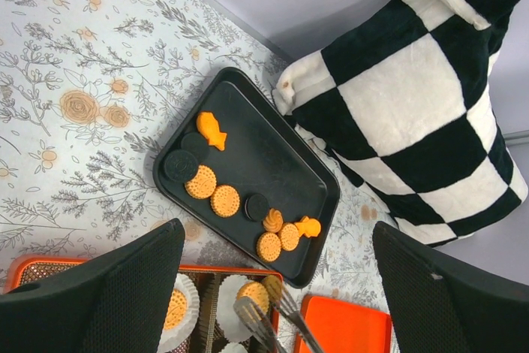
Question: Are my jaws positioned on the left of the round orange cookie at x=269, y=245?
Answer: No

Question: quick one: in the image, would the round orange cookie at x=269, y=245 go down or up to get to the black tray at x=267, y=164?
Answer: up

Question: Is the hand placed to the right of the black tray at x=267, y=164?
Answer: Yes

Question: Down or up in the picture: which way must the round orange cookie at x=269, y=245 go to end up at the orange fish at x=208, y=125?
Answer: up

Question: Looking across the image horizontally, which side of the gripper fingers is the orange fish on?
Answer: left

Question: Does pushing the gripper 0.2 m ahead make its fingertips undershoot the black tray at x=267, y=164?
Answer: Yes

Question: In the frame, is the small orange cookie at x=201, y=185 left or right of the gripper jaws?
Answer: left

